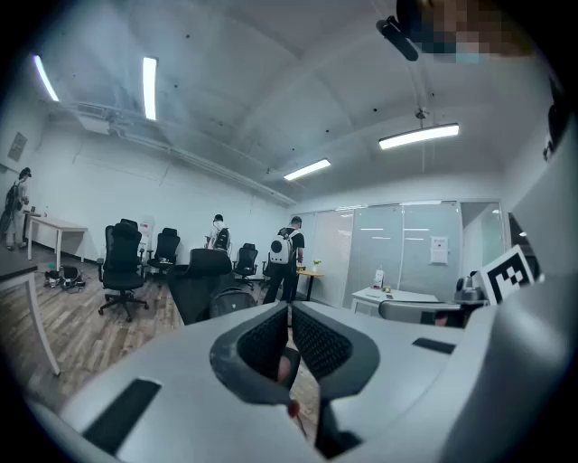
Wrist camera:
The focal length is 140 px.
depth reading for the surface at 297,174 ... 3.0 metres.
the surface at 414,210 depth value ... 2.1 metres.
closer one (the surface at 182,250, the surface at 330,201) ... The surface at 182,250.
depth of the surface at 289,165 ... 4.0 metres.
